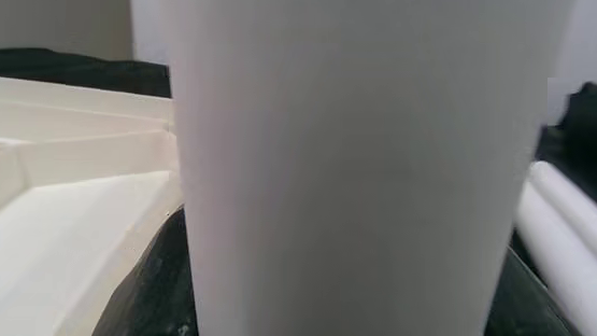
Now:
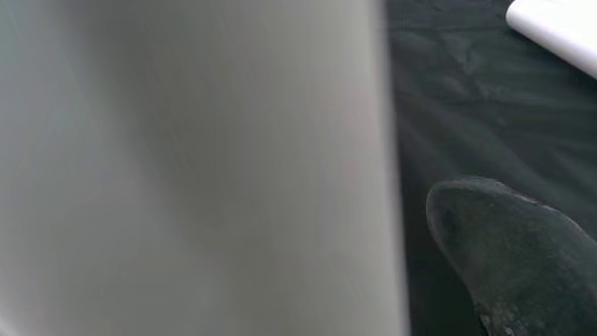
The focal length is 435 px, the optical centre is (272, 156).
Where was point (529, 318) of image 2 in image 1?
out of view
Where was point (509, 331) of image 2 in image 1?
out of view
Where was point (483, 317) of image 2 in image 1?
out of view
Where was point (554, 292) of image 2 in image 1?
out of view
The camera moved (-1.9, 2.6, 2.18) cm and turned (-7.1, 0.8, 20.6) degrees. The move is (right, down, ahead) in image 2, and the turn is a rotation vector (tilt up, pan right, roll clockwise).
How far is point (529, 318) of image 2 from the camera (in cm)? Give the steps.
Same point in image 1: out of view, so can't triangulate
Estimated depth ≈ 6.1 cm
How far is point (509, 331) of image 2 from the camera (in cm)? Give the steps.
Same point in image 1: out of view, so can't triangulate
Estimated depth ≈ 6.3 cm
